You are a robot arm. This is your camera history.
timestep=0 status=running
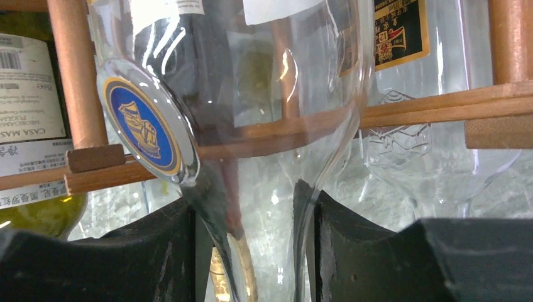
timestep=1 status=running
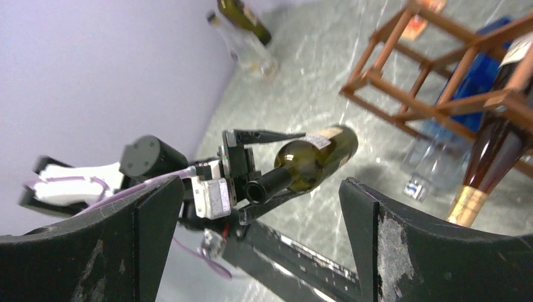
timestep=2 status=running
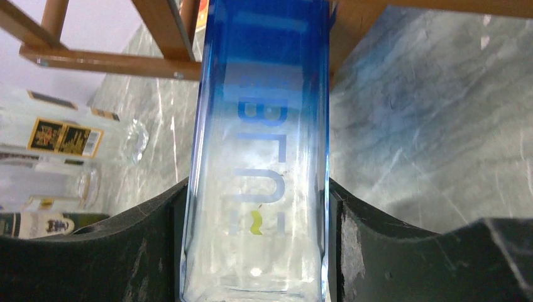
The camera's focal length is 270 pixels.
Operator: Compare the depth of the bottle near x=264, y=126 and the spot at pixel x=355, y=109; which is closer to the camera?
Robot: The bottle near x=264, y=126.
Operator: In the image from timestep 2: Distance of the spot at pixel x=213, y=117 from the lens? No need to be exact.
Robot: 0.12 metres.
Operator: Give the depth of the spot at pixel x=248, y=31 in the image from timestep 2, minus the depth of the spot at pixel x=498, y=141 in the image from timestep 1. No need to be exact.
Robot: -0.19 metres.
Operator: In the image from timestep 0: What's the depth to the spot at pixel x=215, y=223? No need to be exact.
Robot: 0.09 metres.
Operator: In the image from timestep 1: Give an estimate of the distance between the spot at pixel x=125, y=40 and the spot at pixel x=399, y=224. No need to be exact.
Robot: 0.88 metres.
